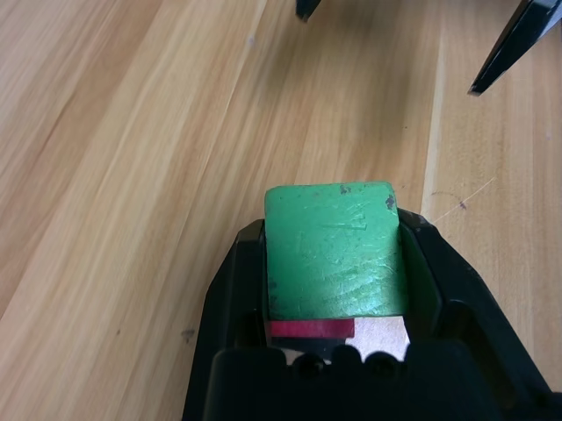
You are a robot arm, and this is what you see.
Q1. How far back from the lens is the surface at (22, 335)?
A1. Looks like 7.2 inches.

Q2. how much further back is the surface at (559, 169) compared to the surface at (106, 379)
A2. By about 1.8 inches.

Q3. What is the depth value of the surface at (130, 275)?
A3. Looks like 7.7 inches.

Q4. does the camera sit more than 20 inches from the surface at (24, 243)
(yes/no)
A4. no

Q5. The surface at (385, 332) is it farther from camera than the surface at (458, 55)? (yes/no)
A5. no

